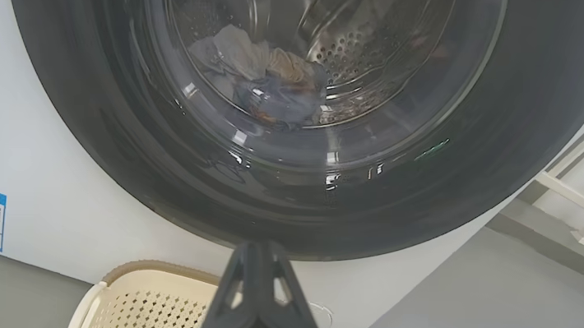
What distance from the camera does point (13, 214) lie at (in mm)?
459

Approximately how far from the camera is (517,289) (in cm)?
114.7

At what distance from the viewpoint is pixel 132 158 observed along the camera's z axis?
372mm

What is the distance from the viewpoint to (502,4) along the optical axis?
1.050 feet

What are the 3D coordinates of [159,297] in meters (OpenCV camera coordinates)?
(-0.163, 0.166, 0.486)

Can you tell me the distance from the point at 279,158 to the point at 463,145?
174 mm

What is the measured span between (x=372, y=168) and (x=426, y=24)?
0.462 feet

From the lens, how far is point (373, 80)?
414 mm

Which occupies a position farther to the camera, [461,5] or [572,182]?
[572,182]

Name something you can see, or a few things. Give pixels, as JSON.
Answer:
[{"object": "clothes", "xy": [262, 78]}]

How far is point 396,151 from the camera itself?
40.4cm

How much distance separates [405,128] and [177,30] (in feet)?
0.772

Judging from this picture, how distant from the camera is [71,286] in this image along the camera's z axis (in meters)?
0.534

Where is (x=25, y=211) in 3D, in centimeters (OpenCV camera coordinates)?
(-31.7, 5.7, 45.6)

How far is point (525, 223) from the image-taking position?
4.665ft

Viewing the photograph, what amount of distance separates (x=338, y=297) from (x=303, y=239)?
6.83 inches

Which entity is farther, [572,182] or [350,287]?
[572,182]

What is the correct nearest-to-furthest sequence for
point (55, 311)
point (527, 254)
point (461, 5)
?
1. point (461, 5)
2. point (55, 311)
3. point (527, 254)
